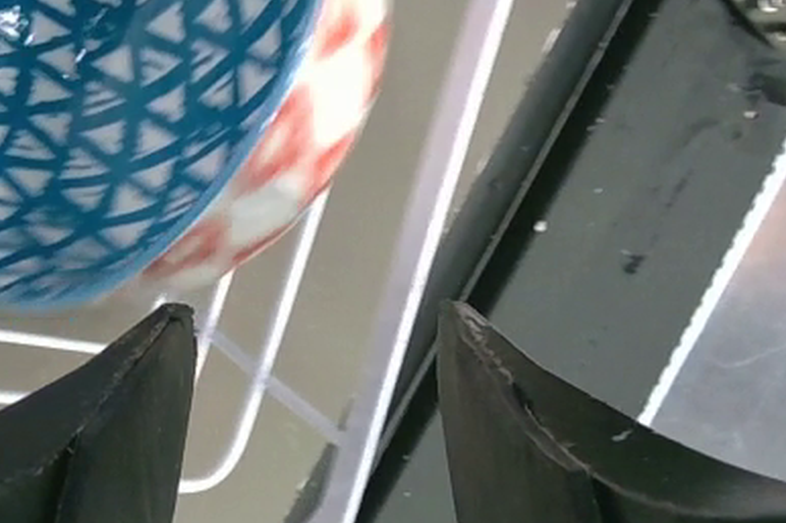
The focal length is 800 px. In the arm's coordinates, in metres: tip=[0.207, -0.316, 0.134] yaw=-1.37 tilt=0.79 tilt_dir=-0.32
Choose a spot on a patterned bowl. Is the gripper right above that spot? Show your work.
Patterned bowl: pixel (131, 35)
Where the gripper would land: (152, 214)
Offset right in the picture: about -0.014 m
Offset up in the picture: about 0.055 m
Picture right, in the arm's axes = (cos(yaw), sin(yaw)) = (cos(-1.37), sin(-1.37)) = (0.199, -0.980)
Picture up, in the arm's axes = (-sin(yaw), cos(yaw)) = (0.980, 0.199)
Move = offset right * picture right + offset up * picture up = -0.014 * (0.199, -0.980) + 0.055 * (0.980, 0.199) = (0.051, 0.025) m
Goal = tip + move = (0.207, -0.316) + (0.051, 0.025) = (0.258, -0.291) m
Length of the move = sqrt(0.051^2 + 0.025^2) = 0.057 m
Lined up (within 0.02 m)? 0.057 >= 0.02, so no
